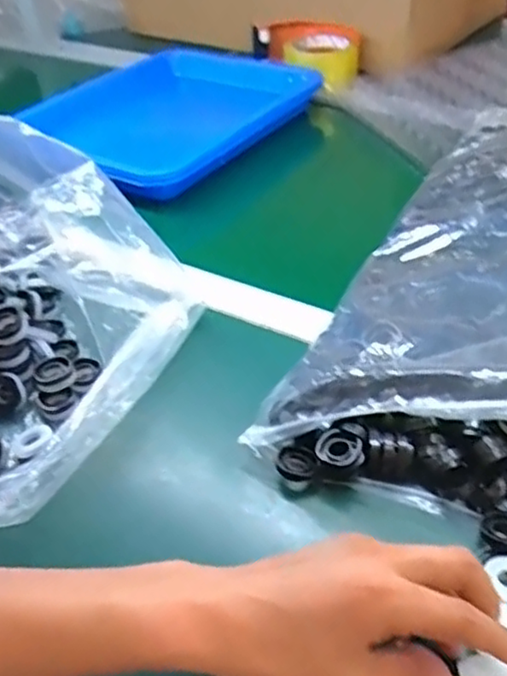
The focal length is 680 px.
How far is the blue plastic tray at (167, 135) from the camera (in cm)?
82.7
